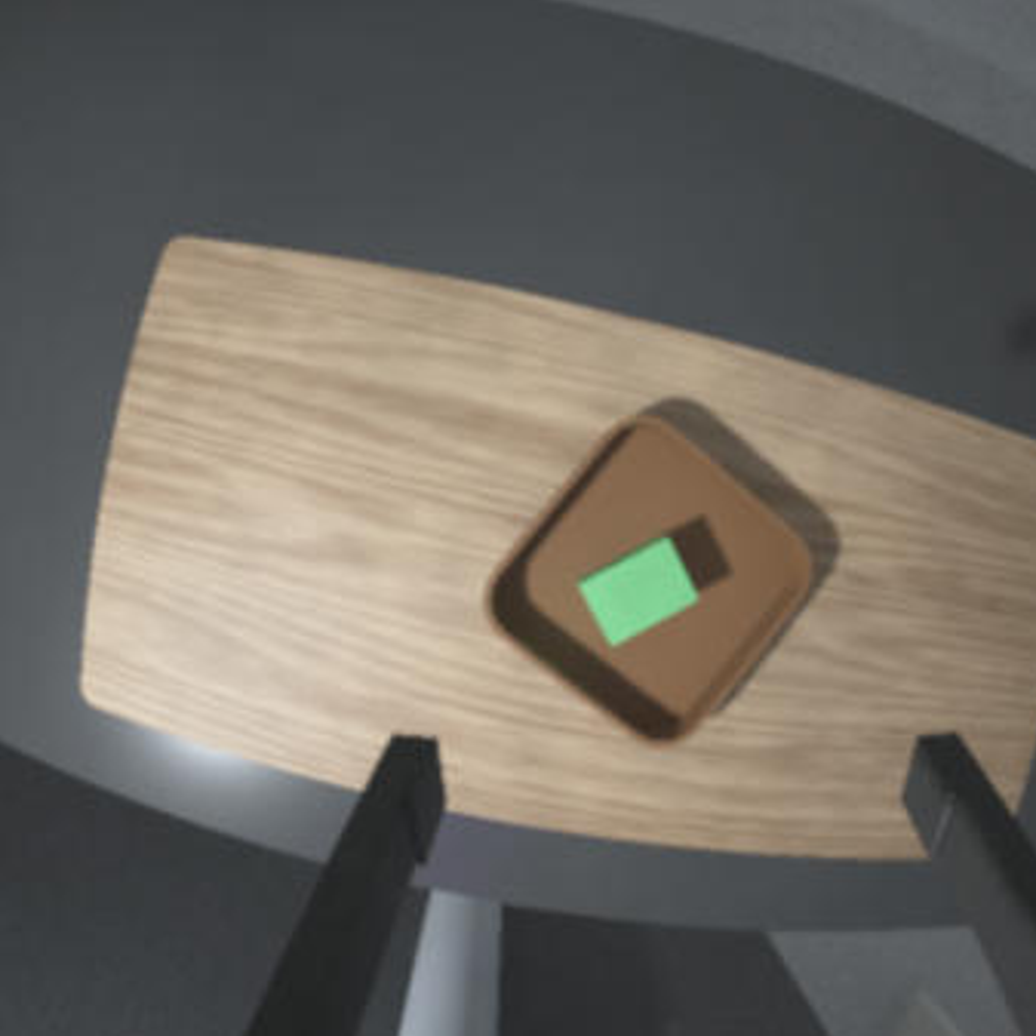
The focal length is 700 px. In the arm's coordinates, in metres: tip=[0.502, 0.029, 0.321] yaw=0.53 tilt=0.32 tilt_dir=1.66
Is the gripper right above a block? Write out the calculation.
Block: at (637, 588)
Going straight down, the gripper lands at: (579, 601)
Error right in the picture ≈ 0.027 m
Error up in the picture ≈ 0.010 m
Picture right, in the arm's axes = (cos(yaw), sin(yaw)) = (cos(0.53), sin(0.53)) = (0.863, 0.506)
Picture up, in the arm's axes = (-sin(yaw), cos(yaw)) = (-0.506, 0.863)
Move = error right × picture right + error up × picture up = 0.027 × (0.863, 0.506) + 0.010 × (-0.506, 0.863) = (0.018, 0.022) m
Target = tip + move = (0.502, 0.029) + (0.018, 0.022) = (0.520, 0.051) m
Distance to move = √(0.018² + 0.022²) = 0.028 m
Lined up (within 0.02 m)? 0.028 ≥ 0.02, so no
